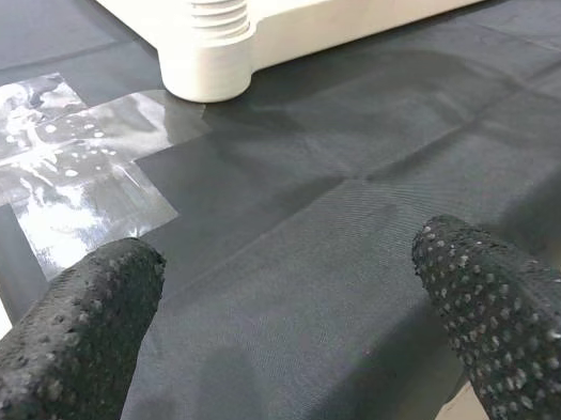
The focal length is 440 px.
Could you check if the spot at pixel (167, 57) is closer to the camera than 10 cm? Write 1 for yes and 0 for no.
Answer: 0
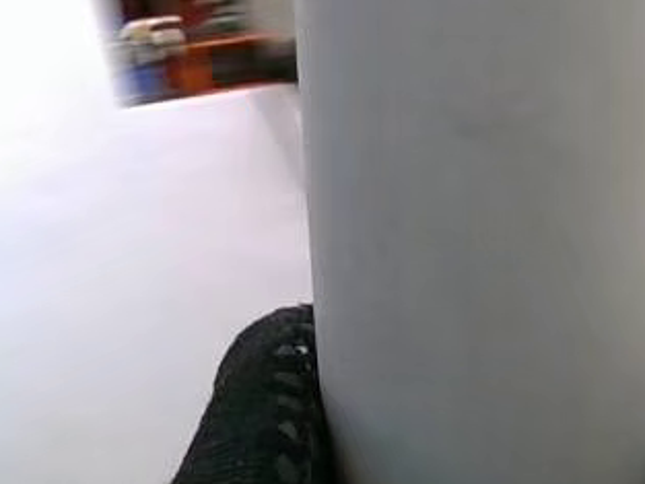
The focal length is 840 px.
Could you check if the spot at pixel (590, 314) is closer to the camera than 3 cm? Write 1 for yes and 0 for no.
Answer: 0
